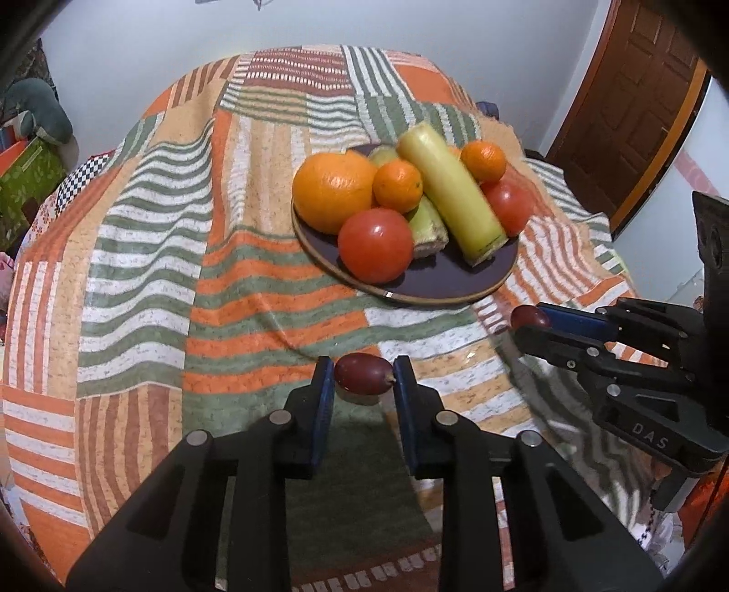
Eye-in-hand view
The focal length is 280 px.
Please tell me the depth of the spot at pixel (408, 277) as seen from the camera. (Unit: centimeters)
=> 18.7 centimeters
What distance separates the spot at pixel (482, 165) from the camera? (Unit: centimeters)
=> 17.6 centimeters
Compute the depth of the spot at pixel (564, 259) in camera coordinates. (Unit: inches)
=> 9.2 inches
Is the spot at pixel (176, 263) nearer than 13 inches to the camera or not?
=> yes
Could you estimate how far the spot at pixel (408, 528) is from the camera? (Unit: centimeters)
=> 9.6 centimeters
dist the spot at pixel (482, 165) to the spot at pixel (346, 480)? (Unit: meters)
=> 0.214 meters
